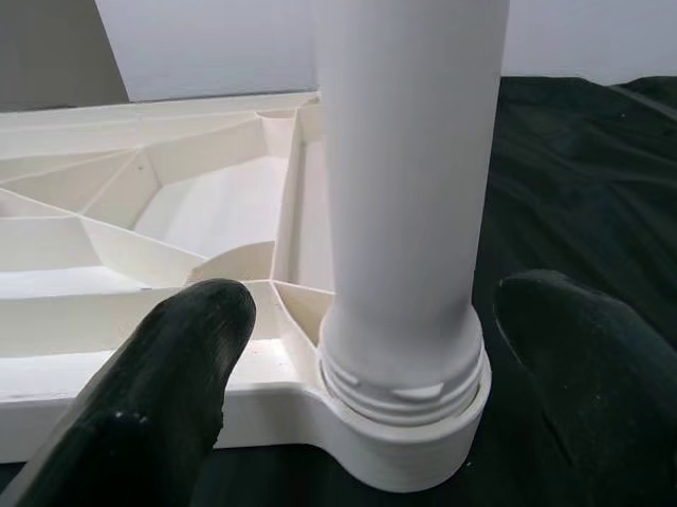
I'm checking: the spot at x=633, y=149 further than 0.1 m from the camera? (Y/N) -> Y
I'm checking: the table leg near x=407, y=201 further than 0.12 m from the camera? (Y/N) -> N
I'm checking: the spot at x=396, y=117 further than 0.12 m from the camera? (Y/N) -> N
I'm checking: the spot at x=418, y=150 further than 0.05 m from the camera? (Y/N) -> Y
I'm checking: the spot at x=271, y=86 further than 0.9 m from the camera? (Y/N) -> N
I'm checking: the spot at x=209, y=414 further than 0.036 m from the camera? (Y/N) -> Y
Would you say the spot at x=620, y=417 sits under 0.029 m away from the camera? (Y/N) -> N
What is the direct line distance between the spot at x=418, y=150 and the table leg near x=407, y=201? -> 0.009 m
